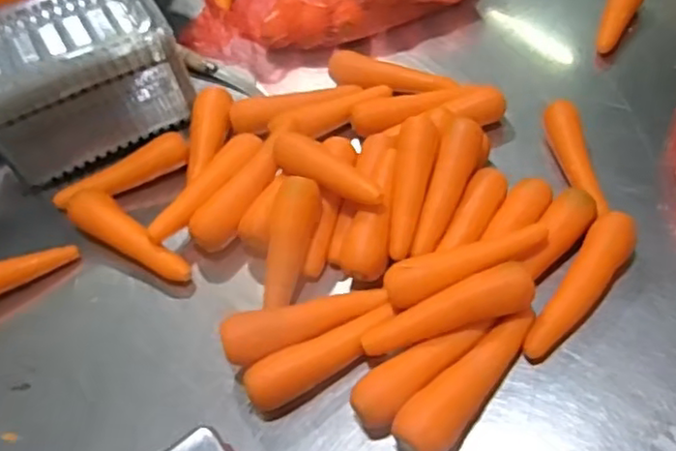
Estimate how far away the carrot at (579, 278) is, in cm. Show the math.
Edge pixels: (625, 213), (537, 362)
Actual span ≈ 17.9 cm
Span in pixels = √((625 − 537)² + (362 − 213)²) = 173 px
Focal length ≈ 640 px
Distance from the camera = focal length × actual span / span in pixels = 640 × 17.9 / 173 = 66.2 cm
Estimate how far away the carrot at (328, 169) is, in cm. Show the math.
Edge pixels: (273, 145), (383, 192)
Actual span ≈ 13.5 cm
Span in pixels = √((383 − 273)² + (192 − 145)²) = 120 px
Distance from the camera = focal length × actual span / span in pixels = 640 × 13.5 / 120 = 72.0 cm
